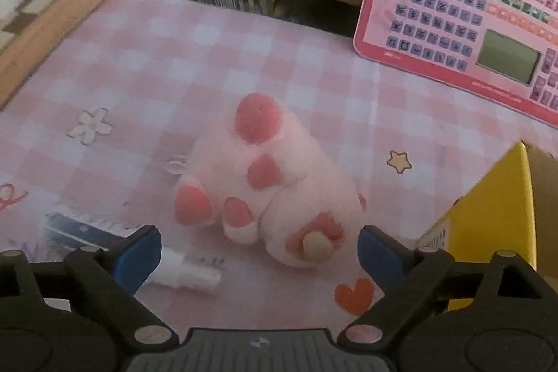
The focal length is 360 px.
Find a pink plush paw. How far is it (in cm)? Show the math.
Location: (257, 117)
Endpoints: (250, 143), (266, 96)
Size in the image = sqrt((266 - 250)^2 + (143 - 96)^2) = 50 px
Physical size: about 2.4 cm
Depth = focal length * physical size / size in the image = 360 * 2.4 / 50 = 17.3 cm
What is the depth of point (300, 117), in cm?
28.1
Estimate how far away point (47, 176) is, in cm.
23.9
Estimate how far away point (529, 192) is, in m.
0.113
